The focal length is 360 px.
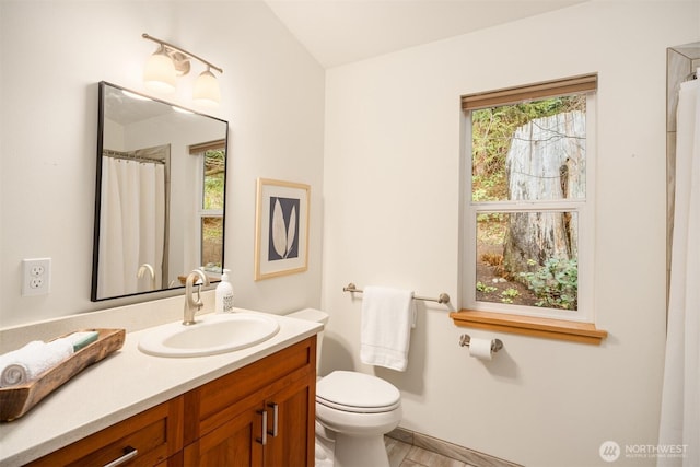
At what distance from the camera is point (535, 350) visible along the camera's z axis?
1812 millimetres

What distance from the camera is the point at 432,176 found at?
207 cm

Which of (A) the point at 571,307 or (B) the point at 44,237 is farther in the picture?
(A) the point at 571,307

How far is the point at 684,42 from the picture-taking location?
5.04 feet

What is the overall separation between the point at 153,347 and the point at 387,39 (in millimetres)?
1995

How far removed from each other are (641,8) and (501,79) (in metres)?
0.61

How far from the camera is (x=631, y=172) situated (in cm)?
162

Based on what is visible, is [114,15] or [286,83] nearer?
[114,15]

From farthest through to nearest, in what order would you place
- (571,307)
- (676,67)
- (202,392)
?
(571,307)
(676,67)
(202,392)

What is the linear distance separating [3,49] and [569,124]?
2318mm

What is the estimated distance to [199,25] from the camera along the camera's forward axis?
63.3 inches

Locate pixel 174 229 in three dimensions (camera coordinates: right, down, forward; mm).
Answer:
(-753, -19, 1531)

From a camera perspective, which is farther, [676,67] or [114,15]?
[676,67]

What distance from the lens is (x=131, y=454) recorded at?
0.82 metres

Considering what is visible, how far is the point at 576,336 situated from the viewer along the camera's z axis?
5.59 feet

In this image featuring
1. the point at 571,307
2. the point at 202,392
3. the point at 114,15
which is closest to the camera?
the point at 202,392

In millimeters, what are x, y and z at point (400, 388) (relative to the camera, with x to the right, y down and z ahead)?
(309, 944, 2168)

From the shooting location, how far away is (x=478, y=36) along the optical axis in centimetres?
196

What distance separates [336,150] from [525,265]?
54.0 inches

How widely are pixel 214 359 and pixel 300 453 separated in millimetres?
606

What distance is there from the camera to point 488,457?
6.25 feet

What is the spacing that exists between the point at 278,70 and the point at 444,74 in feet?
3.15

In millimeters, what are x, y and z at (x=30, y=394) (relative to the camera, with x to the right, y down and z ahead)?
(-661, 332, 737)
